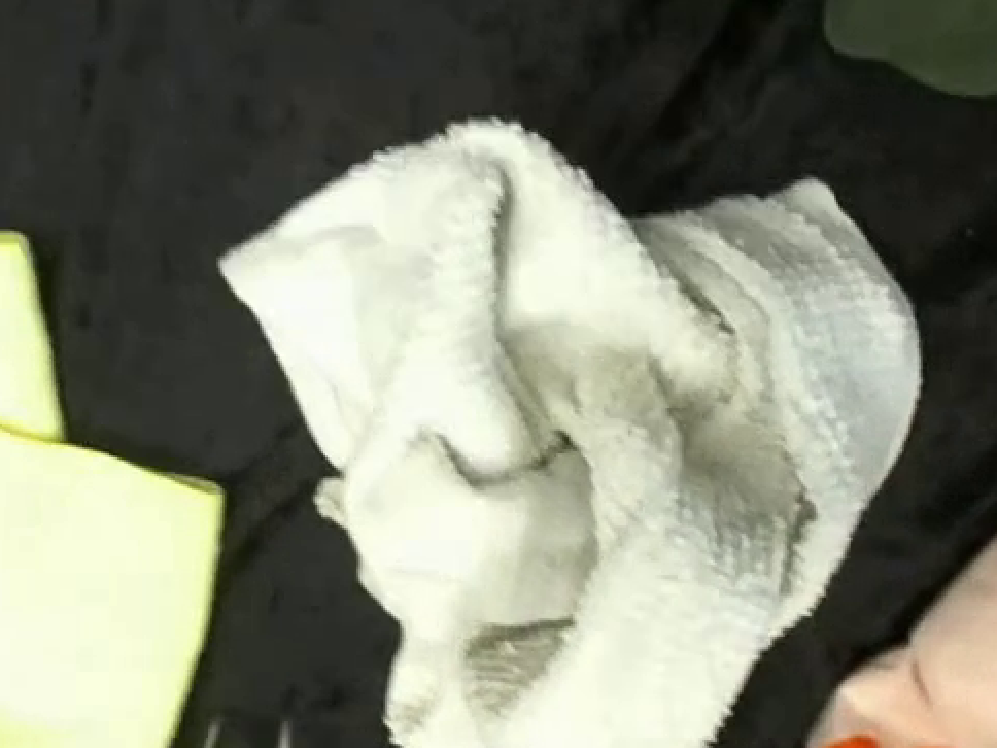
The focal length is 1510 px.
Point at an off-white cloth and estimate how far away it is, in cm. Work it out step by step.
Position in the image: (602, 388)
Edges: (506, 124), (723, 718)
Size in the image = sqrt((723 - 506)**2 + (718 - 124)**2) = 632 px
Real size ~ 14.6 cm
Distance = focal length * real size / size in the image = 1510 * 14.6 / 632 = 34.9 cm
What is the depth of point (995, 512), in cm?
41.8
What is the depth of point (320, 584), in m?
0.474
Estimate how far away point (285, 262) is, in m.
0.407
